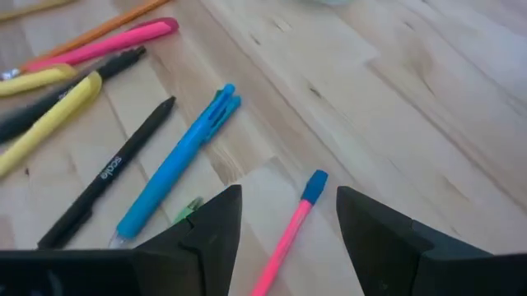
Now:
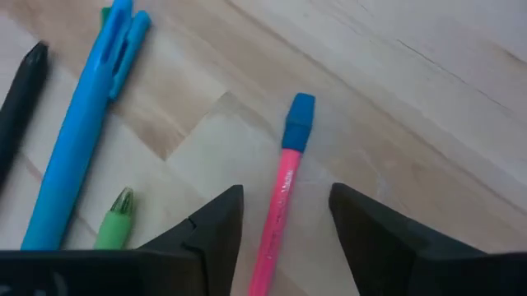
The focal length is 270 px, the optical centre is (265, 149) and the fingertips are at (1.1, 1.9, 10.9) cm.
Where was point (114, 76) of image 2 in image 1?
[211, 128]
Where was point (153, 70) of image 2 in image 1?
[233, 130]
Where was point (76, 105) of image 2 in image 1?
[185, 139]
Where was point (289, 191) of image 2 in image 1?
[299, 227]
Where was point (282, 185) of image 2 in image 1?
[295, 222]
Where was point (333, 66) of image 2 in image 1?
[342, 159]
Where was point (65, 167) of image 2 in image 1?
[167, 175]
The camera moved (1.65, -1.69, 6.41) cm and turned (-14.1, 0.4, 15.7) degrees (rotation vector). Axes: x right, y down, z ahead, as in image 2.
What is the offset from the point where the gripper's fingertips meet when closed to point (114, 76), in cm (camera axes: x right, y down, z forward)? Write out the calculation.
Match in image 1: (211, 128)
Lens distortion: small
Corrected for the turn = (211, 128) rotated by (14.1, -0.4, -15.7) degrees = (193, 76)
Shift in x = 193 − 114 = 79 px
Pixels from centre = 193 − 265 = -72 px
Depth = (focal length × move right − pixels from centre × move ahead) / shift = (270 × 1.65 − (-72) × 6.41) / 79 = (445.5 − (-461.52)) / 79 = 907.02 / 79 = 11.5 cm
Right of the camera = (x − centre x) × depth / focal length = (114 − 265) × 11.5 / 270 = -6.4 cm
Down from the camera = (y − centre y) × depth / focal length = (76 − 149) × 11.5 / 270 = -3.1 cm
Offset = (right, down, depth) − fingertips = (-6.4, -3.1, 11.5) − (1.1, 1.9, 10.9) = (-7.5, -5.0, 0.6) cm
Between the fingers? no
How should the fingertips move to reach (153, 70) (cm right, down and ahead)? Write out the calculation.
Match in image 1: (233, 130)
Lens distortion: small
Corrected for the turn = (233, 130) rotated by (14.1, -0.4, -15.7) degrees = (216, 72)
Shift in x = 216 − 153 = 63 px
Pixels from centre = 216 − 265 = -49 px
Depth = (focal length × move right − pixels from centre × move ahead) / shift = (270 × 1.65 − (-49) × 6.41) / 63 = (445.5 − (-314.09)) / 63 = 759.59 / 63 = 12.1 cm
Right of the camera = (x − centre x) × depth / focal length = (153 − 265) × 12.1 / 270 = -5.0 cm
Down from the camera = (y − centre y) × depth / focal length = (70 − 149) × 12.1 / 270 = -3.5 cm
Offset = (right, down, depth) − fingertips = (-5.0, -3.5, 12.1) − (1.1, 1.9, 10.9) = (-6.1, -5.4, 1.2) cm
Between the fingers? no
